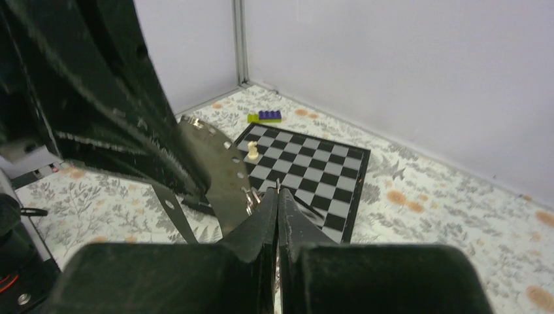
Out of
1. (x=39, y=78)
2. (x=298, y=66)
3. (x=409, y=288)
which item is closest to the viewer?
(x=409, y=288)

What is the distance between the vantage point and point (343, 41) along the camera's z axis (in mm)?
727

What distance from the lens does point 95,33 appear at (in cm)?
12.5

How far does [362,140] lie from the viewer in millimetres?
746

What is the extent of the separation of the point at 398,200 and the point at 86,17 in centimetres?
58.8

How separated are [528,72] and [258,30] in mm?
700

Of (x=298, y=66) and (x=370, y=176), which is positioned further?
(x=298, y=66)

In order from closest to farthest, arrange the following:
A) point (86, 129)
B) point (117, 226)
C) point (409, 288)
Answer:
point (409, 288)
point (86, 129)
point (117, 226)

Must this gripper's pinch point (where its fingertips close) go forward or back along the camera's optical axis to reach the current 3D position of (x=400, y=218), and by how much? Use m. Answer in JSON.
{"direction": "forward", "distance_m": 0.396}

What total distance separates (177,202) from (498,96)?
655mm

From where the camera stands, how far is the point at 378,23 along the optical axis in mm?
652

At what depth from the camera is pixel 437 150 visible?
0.701 m

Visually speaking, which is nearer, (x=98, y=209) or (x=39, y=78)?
(x=39, y=78)

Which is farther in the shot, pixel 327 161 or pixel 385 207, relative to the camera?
pixel 327 161

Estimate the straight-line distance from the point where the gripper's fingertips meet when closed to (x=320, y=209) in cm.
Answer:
39.8

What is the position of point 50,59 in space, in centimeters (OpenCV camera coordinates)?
(-8.9, -3.9, 10.9)

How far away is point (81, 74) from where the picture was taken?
0.384 feet

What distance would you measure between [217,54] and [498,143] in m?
0.818

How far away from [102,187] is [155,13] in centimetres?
46.7

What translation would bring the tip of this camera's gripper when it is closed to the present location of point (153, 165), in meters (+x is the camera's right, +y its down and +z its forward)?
(-0.068, -0.015, 0.005)

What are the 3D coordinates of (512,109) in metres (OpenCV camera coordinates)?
(0.469, -0.102, 0.562)

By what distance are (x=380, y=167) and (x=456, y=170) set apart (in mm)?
181

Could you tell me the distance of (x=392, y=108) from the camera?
72.8 cm

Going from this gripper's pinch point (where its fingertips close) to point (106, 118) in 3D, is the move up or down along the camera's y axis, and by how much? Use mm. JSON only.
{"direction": "up", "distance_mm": 40}

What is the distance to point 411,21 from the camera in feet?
1.989

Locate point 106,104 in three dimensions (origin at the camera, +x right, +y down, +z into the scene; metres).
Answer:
(-0.078, -0.025, 0.126)

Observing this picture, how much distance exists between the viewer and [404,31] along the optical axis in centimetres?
62.4
